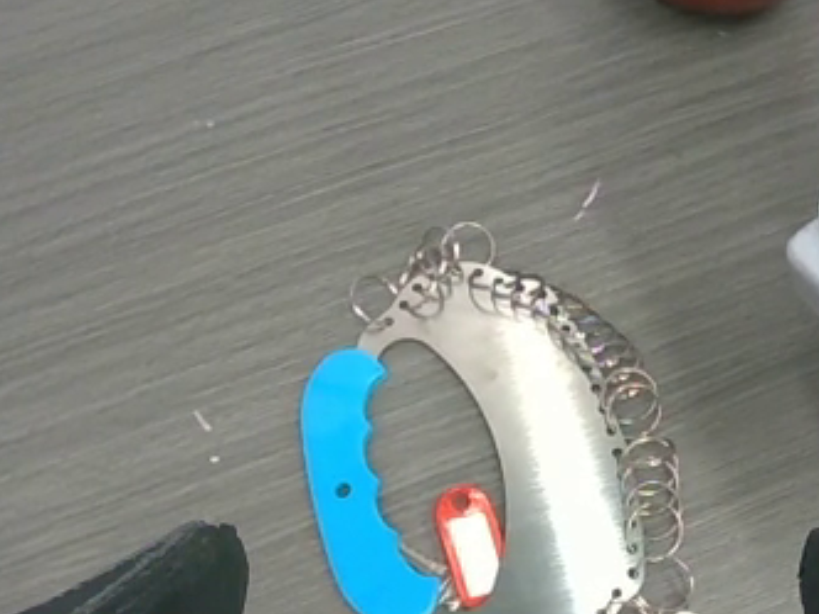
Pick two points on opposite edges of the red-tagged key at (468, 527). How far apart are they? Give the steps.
Physical size ≈ 4.2 cm
Opposite edges: (456, 486), (488, 592)
Size in the image = √((488 − 456)² + (592 − 486)²) = 111 px
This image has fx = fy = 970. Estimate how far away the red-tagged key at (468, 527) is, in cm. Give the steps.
Distance from the camera = focal length × physical size ÷ size in the image = 970 × 4.2 ÷ 111 = 36.7 cm
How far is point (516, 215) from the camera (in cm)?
41.8
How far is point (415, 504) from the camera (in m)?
0.375
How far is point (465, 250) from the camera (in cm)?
41.2
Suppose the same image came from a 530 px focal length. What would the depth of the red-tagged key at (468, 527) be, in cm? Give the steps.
Distance from the camera = focal length × physical size ÷ size in the image = 530 × 4.2 ÷ 111 = 20.1 cm
